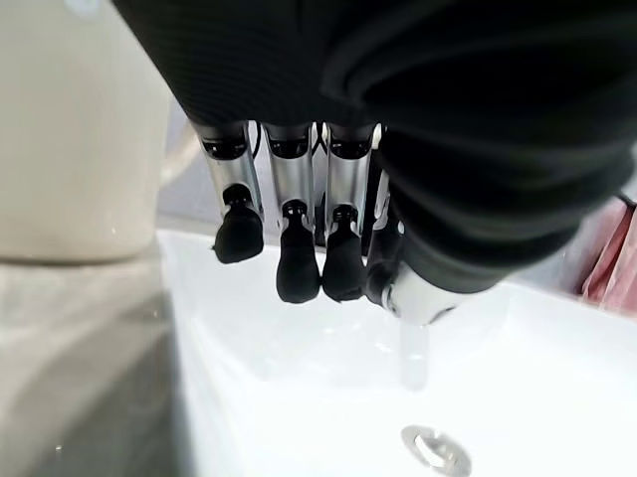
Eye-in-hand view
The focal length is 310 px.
<question>Please identify which of point x=304, y=297 and point x=117, y=17 is nearest the camera.</question>
<answer>point x=304, y=297</answer>
<question>How much distance lies between point x=304, y=297 and point x=242, y=110, point to point (millimetres)?</question>
<answer>78mm</answer>
<question>camera to point x=242, y=110 distance pls
Report lengths in millimetres.</question>
<answer>67mm</answer>
